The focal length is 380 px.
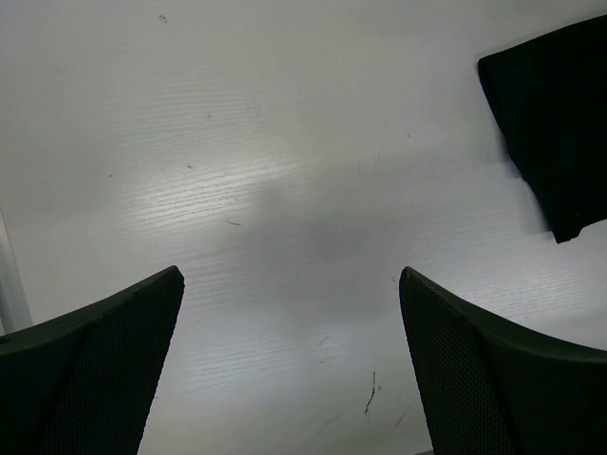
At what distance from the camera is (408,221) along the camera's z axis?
1.062ft

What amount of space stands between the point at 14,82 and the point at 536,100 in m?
0.424

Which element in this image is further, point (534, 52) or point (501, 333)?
point (534, 52)

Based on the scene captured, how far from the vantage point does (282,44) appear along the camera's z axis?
0.989ft

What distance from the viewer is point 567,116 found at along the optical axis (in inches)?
12.85

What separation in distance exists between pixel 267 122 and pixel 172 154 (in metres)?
0.081

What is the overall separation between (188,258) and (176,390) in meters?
0.114

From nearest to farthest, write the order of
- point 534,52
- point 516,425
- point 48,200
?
point 516,425
point 48,200
point 534,52

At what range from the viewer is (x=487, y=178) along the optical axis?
0.328 metres

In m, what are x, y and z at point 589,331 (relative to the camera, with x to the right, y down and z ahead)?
(0.271, 0.099, 0.351)

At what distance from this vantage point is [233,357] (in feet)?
1.041

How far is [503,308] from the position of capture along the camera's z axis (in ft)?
1.114

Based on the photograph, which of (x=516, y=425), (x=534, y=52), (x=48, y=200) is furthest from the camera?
(x=534, y=52)

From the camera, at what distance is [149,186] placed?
0.299 meters

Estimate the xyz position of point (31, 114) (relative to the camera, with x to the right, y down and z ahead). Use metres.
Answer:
(-0.210, -0.087, 0.286)

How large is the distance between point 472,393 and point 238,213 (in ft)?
0.815

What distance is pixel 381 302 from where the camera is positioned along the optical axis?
12.87 inches

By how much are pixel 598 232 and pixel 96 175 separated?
0.442 m

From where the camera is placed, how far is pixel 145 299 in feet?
0.372

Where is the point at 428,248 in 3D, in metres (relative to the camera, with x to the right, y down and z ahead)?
(0.109, 0.018, 0.327)

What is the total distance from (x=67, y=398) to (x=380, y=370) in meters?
0.296

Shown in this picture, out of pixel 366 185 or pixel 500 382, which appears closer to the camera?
pixel 500 382
